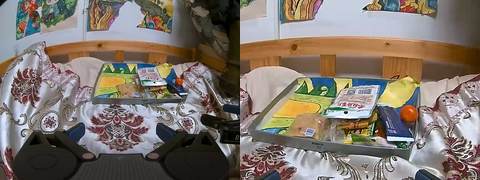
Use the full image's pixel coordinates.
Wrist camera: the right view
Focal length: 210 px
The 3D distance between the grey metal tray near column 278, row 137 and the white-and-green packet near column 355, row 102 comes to eighteen centimetres.
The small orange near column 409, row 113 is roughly three centimetres across.
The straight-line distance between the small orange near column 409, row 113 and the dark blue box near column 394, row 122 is three centimetres.
